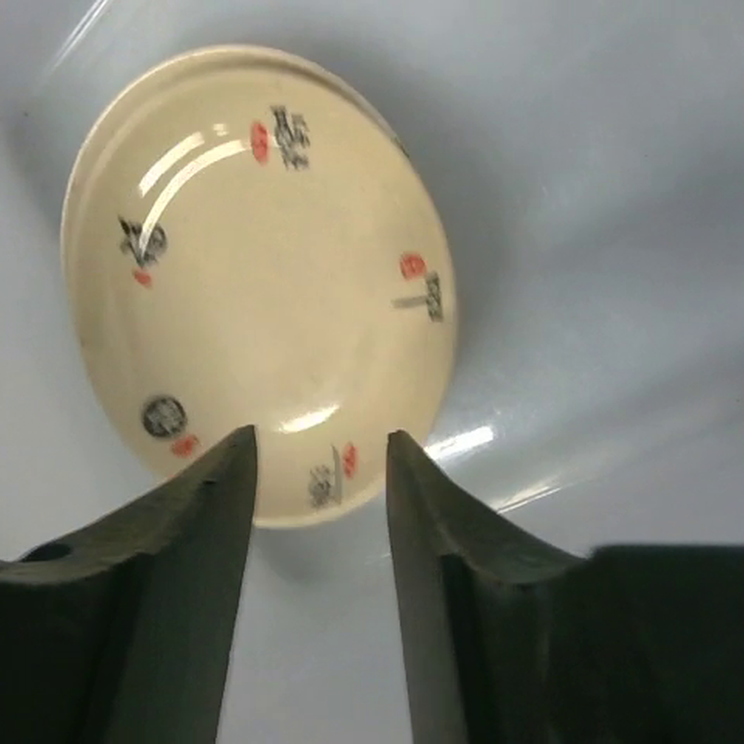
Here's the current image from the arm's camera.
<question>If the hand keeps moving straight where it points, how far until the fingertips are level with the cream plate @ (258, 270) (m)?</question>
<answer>0.086 meters</answer>
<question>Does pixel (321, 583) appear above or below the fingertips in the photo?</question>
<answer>below</answer>
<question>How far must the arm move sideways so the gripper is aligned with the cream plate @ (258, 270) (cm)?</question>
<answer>2.5 centimeters left</answer>
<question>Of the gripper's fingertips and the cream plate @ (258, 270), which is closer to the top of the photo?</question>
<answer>the cream plate @ (258, 270)</answer>
